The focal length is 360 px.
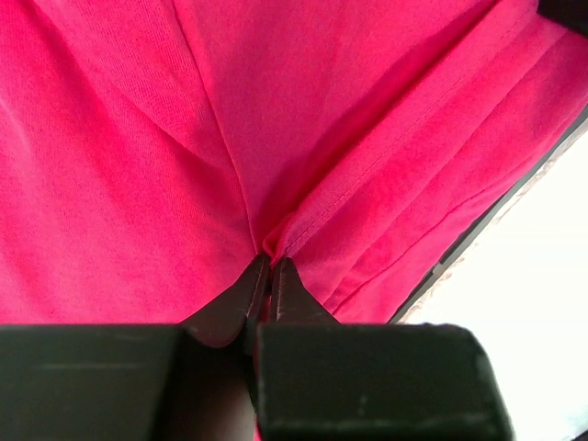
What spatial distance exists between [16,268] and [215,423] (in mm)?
125

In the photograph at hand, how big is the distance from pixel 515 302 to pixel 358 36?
0.773ft

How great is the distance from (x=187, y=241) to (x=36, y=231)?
5.4 cm

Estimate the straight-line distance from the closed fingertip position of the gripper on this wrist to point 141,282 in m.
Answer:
0.058

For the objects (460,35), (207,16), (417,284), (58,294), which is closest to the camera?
(207,16)

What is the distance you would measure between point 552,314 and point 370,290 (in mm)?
197

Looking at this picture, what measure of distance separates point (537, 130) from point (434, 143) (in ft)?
0.176

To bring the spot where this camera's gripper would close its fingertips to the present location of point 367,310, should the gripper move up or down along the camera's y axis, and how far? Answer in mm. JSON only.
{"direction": "down", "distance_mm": 33}

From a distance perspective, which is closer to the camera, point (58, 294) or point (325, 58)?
point (325, 58)

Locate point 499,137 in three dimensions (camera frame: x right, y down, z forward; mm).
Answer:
(95, -39, 159)

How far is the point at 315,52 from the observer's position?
0.115 metres

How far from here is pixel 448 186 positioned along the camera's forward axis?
0.548 feet

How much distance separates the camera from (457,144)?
0.151 metres

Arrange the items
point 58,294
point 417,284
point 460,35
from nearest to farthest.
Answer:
1. point 460,35
2. point 58,294
3. point 417,284

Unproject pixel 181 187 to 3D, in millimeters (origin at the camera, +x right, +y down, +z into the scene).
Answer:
(-38, -13, 131)

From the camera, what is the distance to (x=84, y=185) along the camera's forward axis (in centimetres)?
12.5

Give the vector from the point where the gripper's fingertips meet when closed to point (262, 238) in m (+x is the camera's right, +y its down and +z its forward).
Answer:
(-0.005, -0.011, 0.000)

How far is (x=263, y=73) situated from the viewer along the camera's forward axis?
115mm

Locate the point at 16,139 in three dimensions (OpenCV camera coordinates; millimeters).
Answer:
(-84, -26, 111)

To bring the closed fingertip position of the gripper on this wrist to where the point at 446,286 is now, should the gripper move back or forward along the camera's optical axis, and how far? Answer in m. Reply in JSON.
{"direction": "forward", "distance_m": 0.077}

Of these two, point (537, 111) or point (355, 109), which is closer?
point (355, 109)

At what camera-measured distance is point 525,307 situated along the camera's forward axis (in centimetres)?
26.9

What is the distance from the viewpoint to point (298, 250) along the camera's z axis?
0.153m

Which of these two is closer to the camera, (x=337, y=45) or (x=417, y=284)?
(x=337, y=45)

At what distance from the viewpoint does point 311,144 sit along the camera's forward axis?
0.135m

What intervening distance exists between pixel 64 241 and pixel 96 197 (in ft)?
0.078

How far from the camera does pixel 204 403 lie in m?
0.050
